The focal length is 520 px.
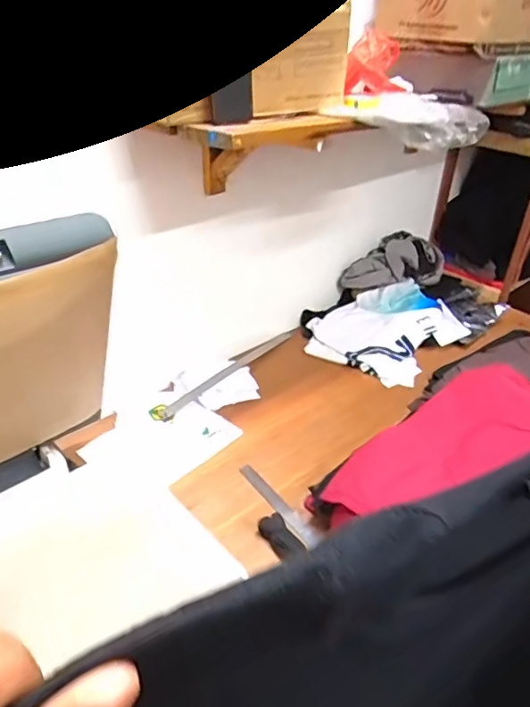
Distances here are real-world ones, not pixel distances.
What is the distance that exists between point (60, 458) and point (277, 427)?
485 millimetres

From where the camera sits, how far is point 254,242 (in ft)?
4.896

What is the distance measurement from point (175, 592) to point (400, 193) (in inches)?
53.97

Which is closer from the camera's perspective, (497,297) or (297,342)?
(297,342)

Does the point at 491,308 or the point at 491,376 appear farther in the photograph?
the point at 491,308

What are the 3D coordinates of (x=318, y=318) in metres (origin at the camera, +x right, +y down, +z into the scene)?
(0.162, -0.106, 1.558)

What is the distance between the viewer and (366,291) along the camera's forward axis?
5.267ft

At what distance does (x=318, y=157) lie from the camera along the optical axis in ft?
4.852

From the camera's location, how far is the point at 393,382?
138.9 cm

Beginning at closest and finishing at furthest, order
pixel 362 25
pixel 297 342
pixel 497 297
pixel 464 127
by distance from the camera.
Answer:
pixel 464 127
pixel 362 25
pixel 297 342
pixel 497 297

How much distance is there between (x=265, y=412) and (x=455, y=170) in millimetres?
1138

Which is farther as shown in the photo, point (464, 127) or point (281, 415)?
point (281, 415)

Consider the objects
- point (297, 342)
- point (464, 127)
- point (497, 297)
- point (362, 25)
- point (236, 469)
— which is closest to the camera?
point (464, 127)

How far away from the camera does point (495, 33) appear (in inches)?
40.98

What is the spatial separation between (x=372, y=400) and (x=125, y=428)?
0.587 meters

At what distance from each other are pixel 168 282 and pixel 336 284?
554mm

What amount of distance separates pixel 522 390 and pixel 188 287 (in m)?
0.847

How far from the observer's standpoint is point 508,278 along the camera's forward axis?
176.1cm

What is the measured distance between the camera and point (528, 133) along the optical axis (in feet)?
4.971

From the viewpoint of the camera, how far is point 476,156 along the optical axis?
170.3cm

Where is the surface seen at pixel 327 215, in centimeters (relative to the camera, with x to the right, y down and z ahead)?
(18.8, -41.9, 158.0)

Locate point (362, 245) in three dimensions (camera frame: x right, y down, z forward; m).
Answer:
(0.315, -0.350, 1.677)

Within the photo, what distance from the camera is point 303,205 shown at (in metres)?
1.527
